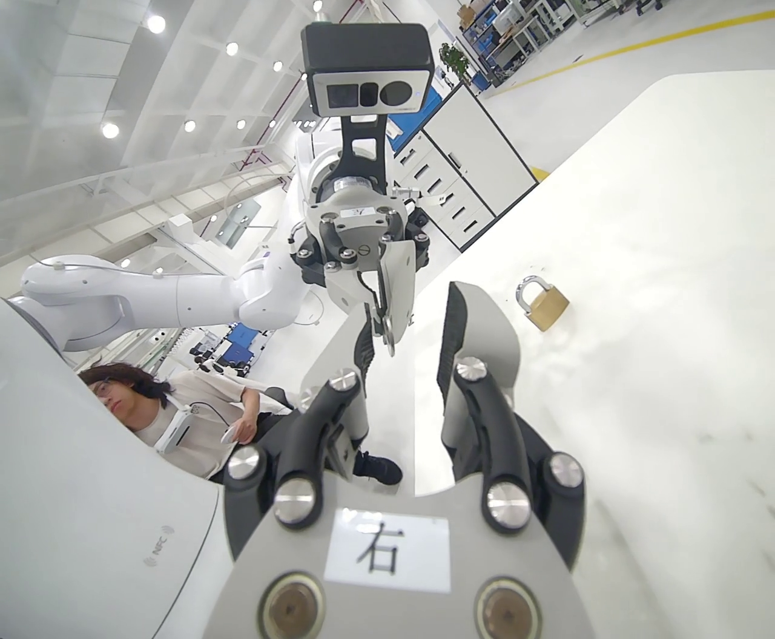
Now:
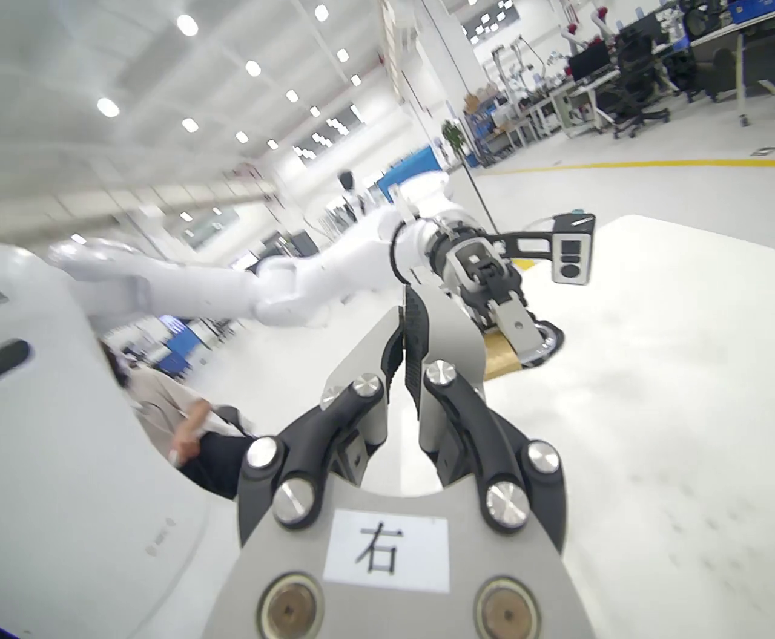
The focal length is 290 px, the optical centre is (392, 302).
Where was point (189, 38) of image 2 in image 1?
[160, 35]
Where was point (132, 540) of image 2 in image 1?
[129, 552]
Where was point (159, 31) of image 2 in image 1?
[132, 39]
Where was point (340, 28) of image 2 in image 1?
out of view
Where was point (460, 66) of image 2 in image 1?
out of view
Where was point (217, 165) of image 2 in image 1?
[226, 160]
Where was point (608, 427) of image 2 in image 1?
[667, 370]
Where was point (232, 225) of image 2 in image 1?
[255, 216]
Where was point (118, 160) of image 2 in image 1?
[135, 179]
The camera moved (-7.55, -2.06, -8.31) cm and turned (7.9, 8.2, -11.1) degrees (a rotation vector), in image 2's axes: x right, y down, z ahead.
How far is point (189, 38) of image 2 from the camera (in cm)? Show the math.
Same point in image 1: (160, 35)
Lens distortion: too large to triangulate
Depth ≈ 304.1 cm
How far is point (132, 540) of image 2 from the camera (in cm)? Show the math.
Same point in image 1: (129, 552)
Lens distortion: too large to triangulate
Depth ≈ 25.3 cm
